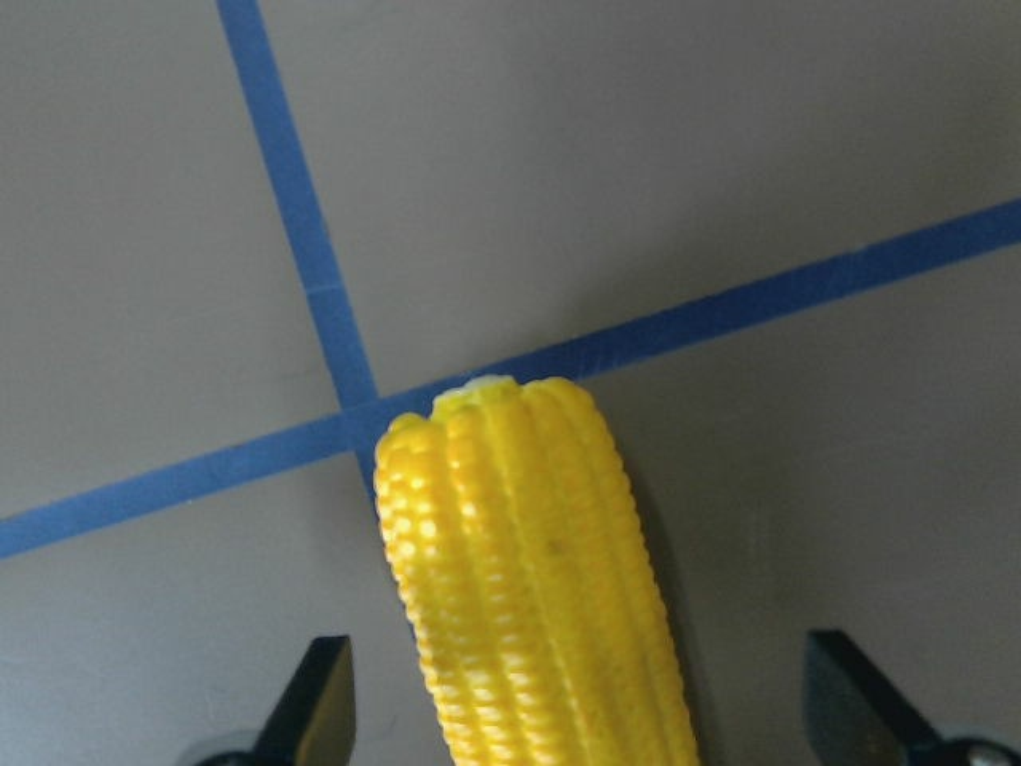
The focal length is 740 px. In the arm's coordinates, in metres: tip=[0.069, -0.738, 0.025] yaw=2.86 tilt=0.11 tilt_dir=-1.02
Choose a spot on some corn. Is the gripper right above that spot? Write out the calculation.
Corn: at (519, 559)
Going straight down, the gripper lands at: (571, 650)
Offset right in the image ≈ -0.009 m
Offset up in the image ≈ 0.028 m
Image right, in the arm's axes = (cos(yaw), sin(yaw)) = (cos(2.86), sin(2.86)) = (-0.961, 0.278)
Image up, in the arm's axes = (-sin(yaw), cos(yaw)) = (-0.278, -0.961)
Move = offset right · image right + offset up · image up = -0.009 · (-0.961, 0.278) + 0.028 · (-0.278, -0.961) = (0.001, -0.029) m
New position = tip + move = (0.069, -0.738) + (0.001, -0.029) = (0.070, -0.767) m
Length of the move = √(0.001² + (-0.029)²) = 0.029 m
Lined up (within 0.02 m)? 0.029 ≥ 0.02, so no
